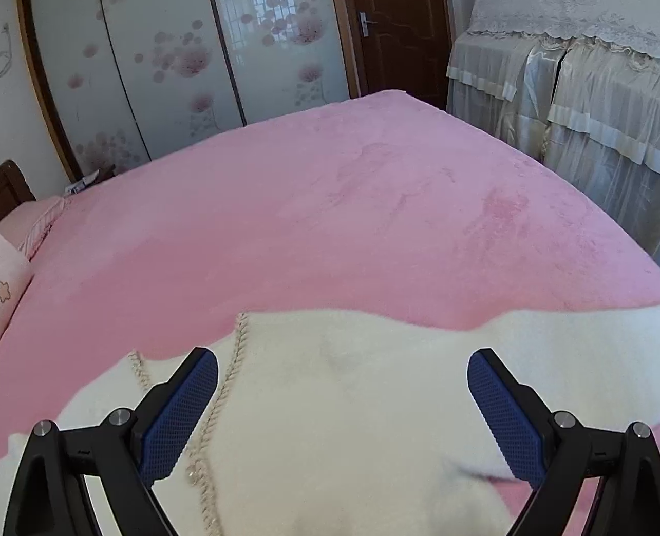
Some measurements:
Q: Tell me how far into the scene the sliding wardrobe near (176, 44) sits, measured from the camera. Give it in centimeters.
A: About 136 cm.
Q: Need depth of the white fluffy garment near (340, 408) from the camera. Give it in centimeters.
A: About 28 cm.
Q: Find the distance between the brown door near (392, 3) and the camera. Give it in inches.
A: About 73 in.
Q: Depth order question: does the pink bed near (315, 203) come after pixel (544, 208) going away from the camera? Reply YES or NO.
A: YES.
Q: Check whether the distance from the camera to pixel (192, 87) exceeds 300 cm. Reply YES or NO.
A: NO.
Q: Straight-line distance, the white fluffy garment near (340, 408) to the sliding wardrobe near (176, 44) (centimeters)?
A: About 204 cm.
